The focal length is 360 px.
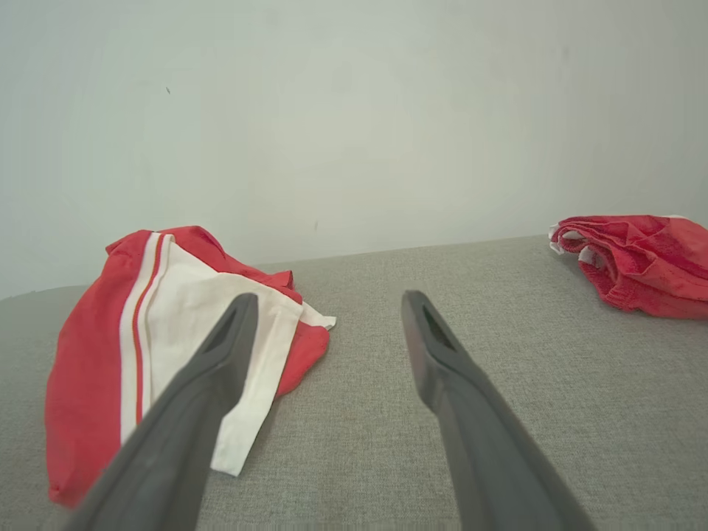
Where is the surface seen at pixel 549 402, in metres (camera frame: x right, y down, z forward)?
(0.120, 0.084, 0.217)

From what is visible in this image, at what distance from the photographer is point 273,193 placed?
605mm

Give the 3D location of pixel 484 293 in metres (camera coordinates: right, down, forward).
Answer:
(0.119, 0.025, 0.334)

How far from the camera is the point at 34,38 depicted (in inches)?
21.32

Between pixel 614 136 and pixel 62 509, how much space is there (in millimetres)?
724

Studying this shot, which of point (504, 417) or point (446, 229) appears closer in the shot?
point (504, 417)

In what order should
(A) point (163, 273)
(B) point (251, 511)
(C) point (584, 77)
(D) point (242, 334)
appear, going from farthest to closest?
1. (C) point (584, 77)
2. (A) point (163, 273)
3. (B) point (251, 511)
4. (D) point (242, 334)

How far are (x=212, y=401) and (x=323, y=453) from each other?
0.505ft

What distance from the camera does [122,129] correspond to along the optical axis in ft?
1.915

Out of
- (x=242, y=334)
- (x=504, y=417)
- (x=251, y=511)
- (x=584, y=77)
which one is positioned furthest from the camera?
(x=584, y=77)

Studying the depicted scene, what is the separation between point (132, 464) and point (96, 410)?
0.195m

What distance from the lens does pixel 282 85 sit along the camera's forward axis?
1.779 ft

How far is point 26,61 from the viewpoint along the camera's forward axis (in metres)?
0.556

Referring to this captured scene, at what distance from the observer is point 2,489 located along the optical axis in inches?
8.16

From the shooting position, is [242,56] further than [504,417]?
Yes

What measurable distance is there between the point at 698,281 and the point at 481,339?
15.7 cm

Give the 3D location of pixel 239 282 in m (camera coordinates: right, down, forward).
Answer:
(-0.081, 0.011, 0.252)

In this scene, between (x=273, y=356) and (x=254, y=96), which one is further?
(x=254, y=96)

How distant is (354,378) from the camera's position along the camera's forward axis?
0.833 feet

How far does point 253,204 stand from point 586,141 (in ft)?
1.704

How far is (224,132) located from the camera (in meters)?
0.573

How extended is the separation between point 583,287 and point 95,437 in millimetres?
385

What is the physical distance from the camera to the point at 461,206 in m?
0.589
